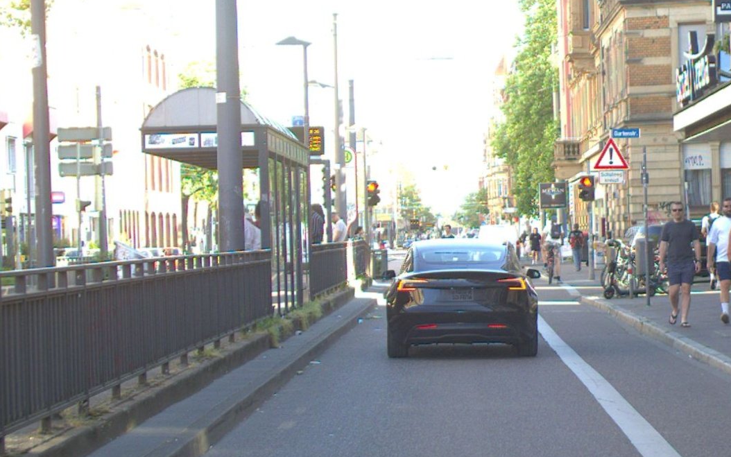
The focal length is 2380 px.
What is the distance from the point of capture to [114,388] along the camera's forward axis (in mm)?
15680

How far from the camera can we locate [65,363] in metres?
13.9

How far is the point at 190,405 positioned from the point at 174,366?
14.8 inches

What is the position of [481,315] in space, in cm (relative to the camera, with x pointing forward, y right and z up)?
(2784, 136, -102)

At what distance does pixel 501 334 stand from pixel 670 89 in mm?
46590

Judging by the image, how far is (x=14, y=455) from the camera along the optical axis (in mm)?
12668

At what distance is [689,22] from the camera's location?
73139 mm

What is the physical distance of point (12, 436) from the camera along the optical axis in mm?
12307

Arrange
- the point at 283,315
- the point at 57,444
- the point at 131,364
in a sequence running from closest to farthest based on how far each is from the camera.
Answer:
the point at 57,444 < the point at 131,364 < the point at 283,315

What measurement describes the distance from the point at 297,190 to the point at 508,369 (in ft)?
21.6

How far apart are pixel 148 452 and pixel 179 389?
337cm

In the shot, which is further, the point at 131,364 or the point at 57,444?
the point at 131,364

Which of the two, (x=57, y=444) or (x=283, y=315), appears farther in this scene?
(x=283, y=315)

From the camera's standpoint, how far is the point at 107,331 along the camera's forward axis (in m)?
15.5

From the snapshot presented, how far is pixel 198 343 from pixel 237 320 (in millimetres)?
3332

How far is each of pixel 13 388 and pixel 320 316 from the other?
20.9 metres

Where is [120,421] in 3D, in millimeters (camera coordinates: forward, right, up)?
(15310, -1569, -1228)

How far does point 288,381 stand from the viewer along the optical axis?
868 inches

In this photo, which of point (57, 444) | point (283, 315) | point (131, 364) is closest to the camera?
point (57, 444)

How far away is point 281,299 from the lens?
94.5 feet

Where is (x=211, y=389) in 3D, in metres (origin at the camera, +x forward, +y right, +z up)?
(19.75, -1.28, -1.32)

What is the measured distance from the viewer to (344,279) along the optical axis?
42103 millimetres

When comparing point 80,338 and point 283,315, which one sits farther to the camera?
point 283,315
